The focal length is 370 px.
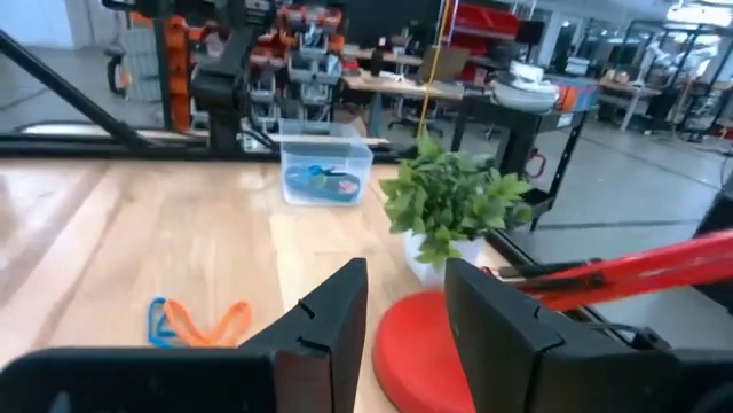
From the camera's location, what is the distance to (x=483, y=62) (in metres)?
2.908

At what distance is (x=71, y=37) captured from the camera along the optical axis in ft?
14.620

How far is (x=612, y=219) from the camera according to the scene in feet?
8.677

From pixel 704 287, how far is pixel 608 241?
51.3cm

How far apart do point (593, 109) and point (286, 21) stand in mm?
1824

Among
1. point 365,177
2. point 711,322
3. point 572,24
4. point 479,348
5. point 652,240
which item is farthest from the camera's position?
point 572,24

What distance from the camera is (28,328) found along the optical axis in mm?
293

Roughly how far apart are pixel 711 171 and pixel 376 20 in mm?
4199

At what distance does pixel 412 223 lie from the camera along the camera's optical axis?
34.8 centimetres

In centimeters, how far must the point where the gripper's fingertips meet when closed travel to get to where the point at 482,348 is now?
3.5

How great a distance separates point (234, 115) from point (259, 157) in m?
0.083

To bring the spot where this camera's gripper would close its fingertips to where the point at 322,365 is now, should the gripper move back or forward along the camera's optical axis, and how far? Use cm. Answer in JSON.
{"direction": "back", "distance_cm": 5.6}

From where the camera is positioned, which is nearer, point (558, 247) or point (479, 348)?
point (479, 348)

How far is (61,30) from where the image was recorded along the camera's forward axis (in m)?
4.400

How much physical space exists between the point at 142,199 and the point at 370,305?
352mm

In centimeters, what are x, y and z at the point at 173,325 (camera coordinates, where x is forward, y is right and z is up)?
(31.5, -16.7, -9.9)

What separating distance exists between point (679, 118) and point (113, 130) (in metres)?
5.951

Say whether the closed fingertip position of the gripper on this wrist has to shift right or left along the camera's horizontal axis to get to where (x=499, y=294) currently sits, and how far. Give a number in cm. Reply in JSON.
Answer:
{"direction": "right", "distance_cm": 1.8}

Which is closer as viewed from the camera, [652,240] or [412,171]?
[412,171]

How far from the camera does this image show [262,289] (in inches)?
14.59

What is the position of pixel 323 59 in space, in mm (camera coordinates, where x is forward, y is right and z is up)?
(2072, -254, 835)

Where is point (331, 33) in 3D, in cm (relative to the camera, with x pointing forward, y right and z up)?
(207.1, -20.9, 97.6)

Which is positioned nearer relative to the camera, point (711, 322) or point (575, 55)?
point (711, 322)

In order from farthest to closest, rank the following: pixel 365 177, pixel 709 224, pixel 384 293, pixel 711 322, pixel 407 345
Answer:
pixel 709 224, pixel 711 322, pixel 365 177, pixel 384 293, pixel 407 345

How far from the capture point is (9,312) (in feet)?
0.997

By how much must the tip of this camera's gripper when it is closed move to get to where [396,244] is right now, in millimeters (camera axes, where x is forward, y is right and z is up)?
(373, 26, -28)

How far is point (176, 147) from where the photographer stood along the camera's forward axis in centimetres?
62.9
